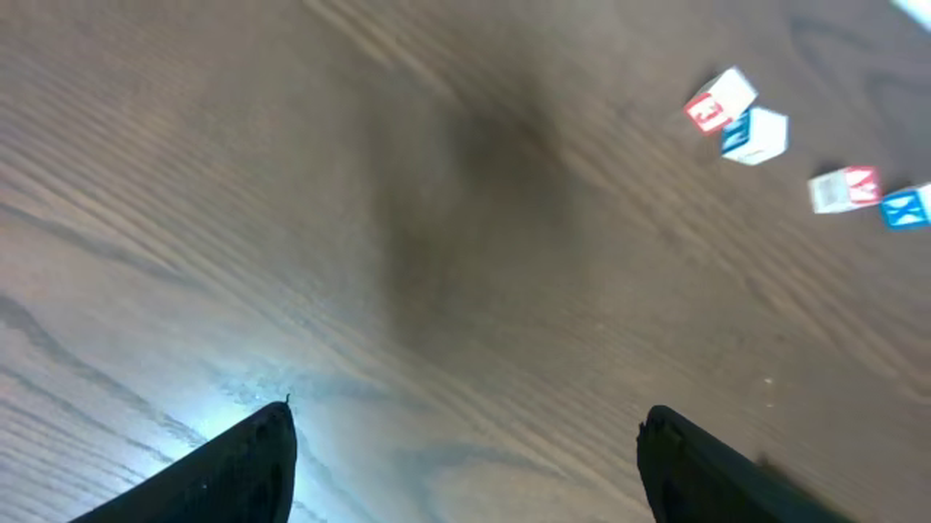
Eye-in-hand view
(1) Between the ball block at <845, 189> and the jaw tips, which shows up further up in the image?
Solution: The ball block at <845, 189>
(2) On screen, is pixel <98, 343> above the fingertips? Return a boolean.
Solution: True
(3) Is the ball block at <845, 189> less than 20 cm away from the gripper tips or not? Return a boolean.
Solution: False
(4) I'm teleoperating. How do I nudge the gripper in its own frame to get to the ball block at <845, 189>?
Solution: 29.0 cm to the right; 3.6 cm down; 27.7 cm forward
